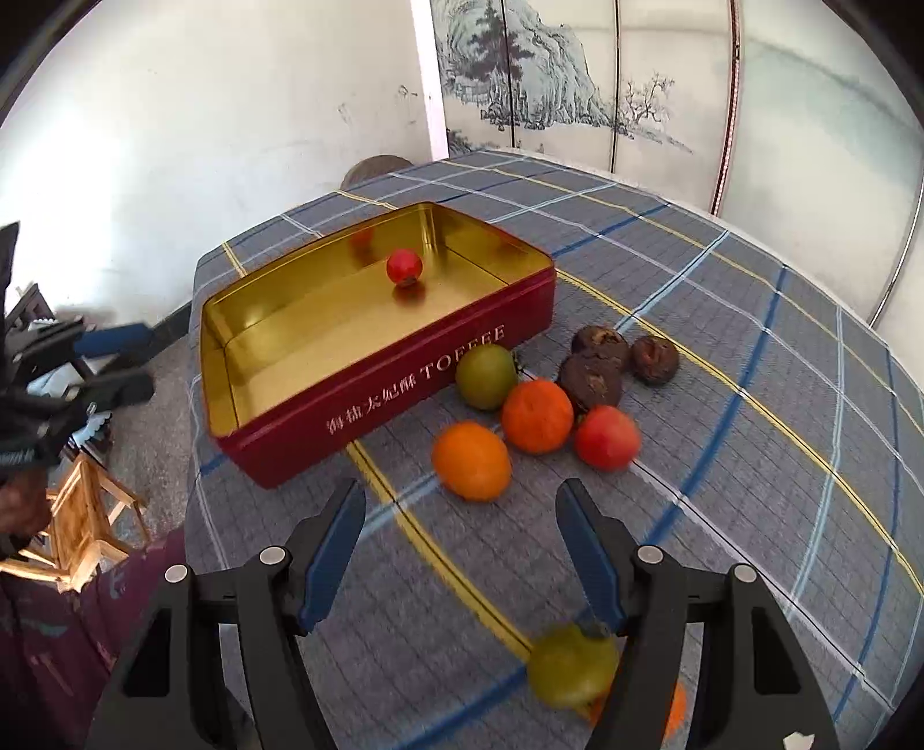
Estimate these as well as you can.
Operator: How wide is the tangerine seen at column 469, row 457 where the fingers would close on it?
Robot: 39 millimetres
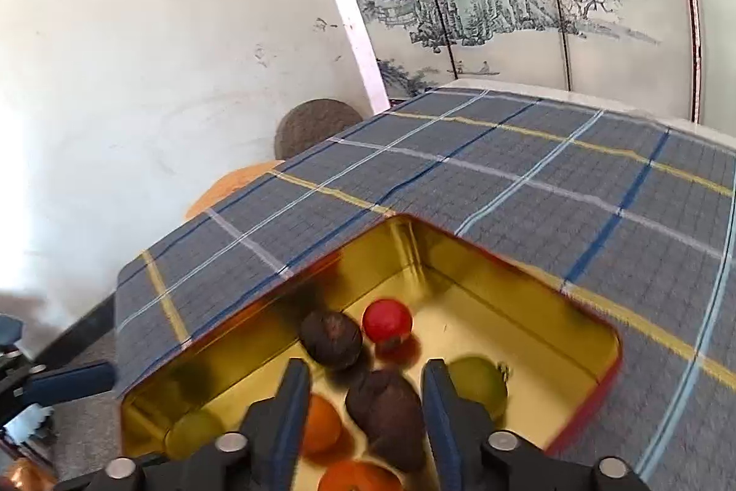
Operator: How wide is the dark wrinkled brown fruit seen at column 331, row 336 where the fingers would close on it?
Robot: 37 millimetres
